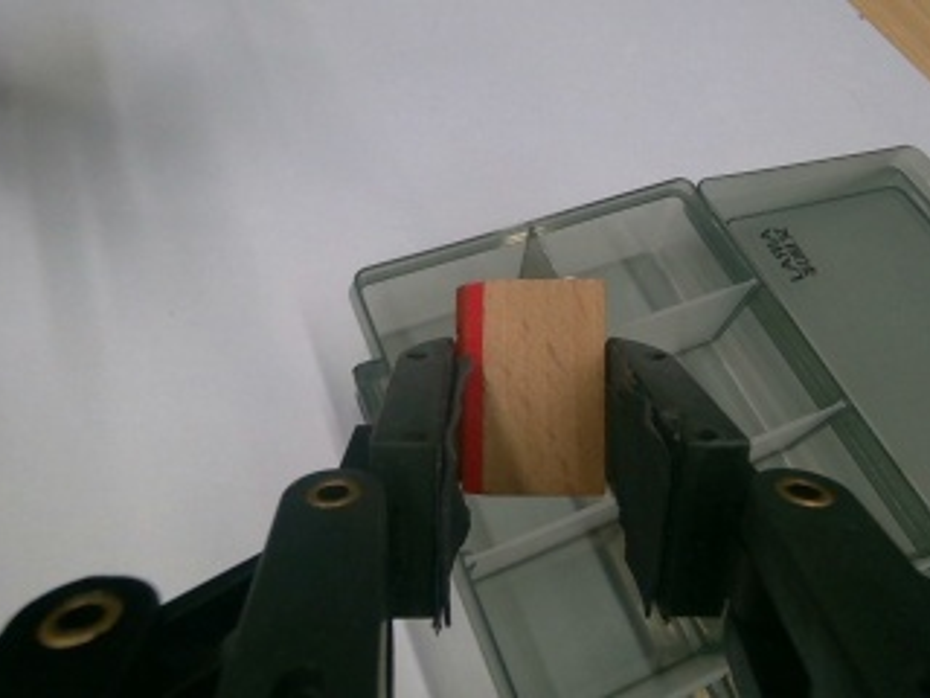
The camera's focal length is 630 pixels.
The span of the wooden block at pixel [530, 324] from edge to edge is 0.8 inches.
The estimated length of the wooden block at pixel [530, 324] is 1.2 inches.
